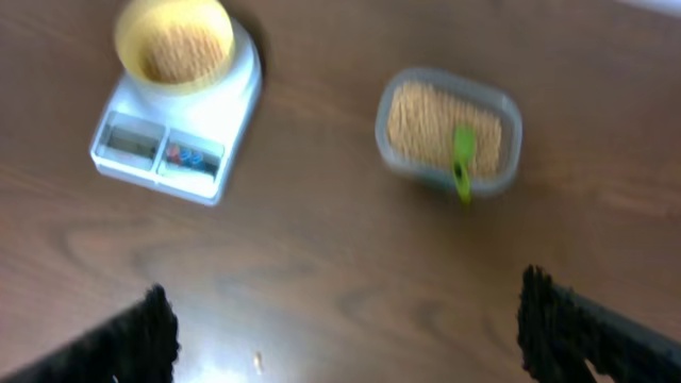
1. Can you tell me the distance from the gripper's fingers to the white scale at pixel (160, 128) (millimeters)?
383 millimeters in a straight line.
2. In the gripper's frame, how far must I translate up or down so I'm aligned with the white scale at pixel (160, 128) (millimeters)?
The up/down move of the end effector in its own frame that lines it up with the white scale at pixel (160, 128) is 30 millimeters down.
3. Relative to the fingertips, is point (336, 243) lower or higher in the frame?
In the frame, point (336, 243) appears higher than the fingertips.
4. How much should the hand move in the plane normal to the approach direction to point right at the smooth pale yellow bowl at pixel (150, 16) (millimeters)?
You'd move 209 millimeters to the left and 88 millimeters up.
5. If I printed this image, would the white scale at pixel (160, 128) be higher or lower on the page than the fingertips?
The white scale at pixel (160, 128) is higher in the image.
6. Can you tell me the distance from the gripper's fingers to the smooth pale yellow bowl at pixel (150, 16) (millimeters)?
418 millimeters in a straight line.
